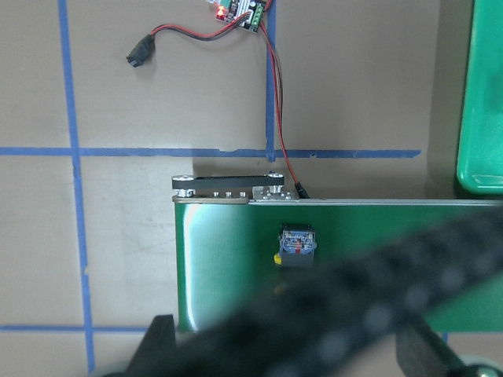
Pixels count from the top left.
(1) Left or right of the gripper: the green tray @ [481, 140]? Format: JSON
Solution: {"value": "right"}
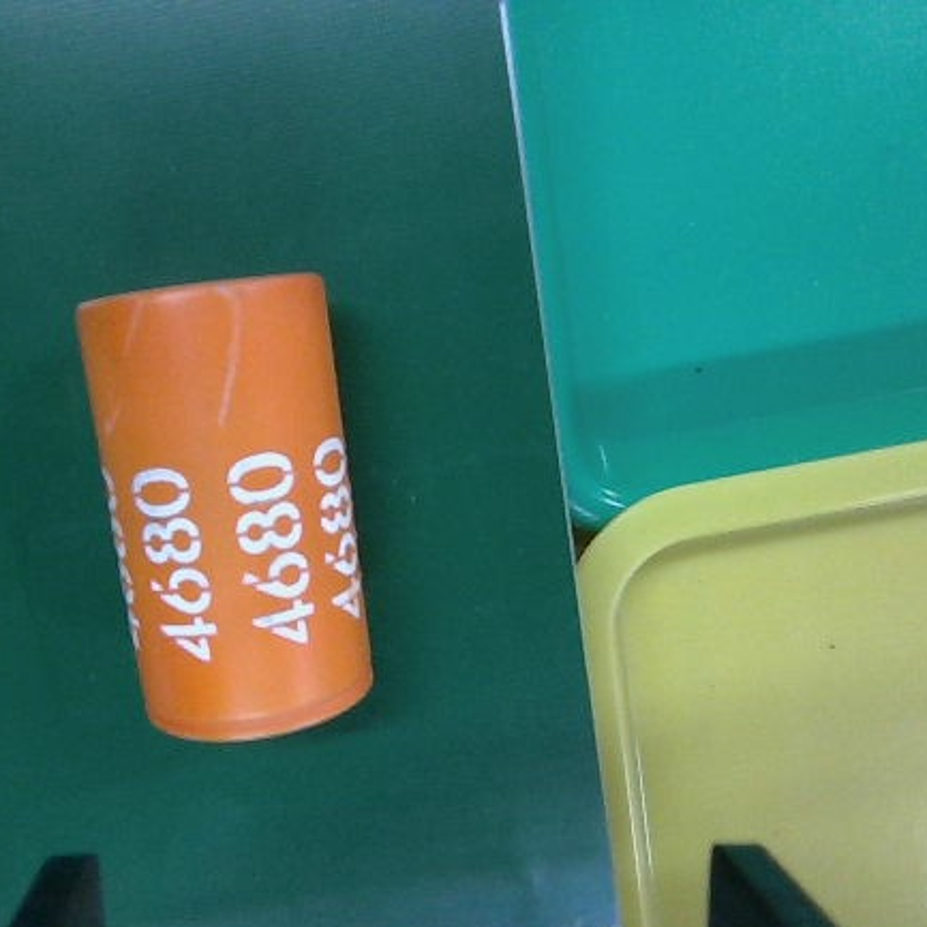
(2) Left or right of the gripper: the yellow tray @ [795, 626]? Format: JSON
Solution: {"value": "right"}
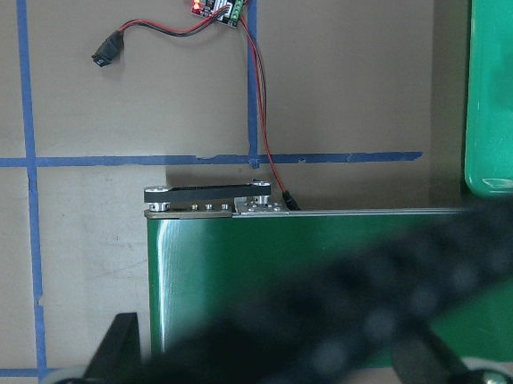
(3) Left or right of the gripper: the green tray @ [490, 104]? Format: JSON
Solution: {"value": "right"}
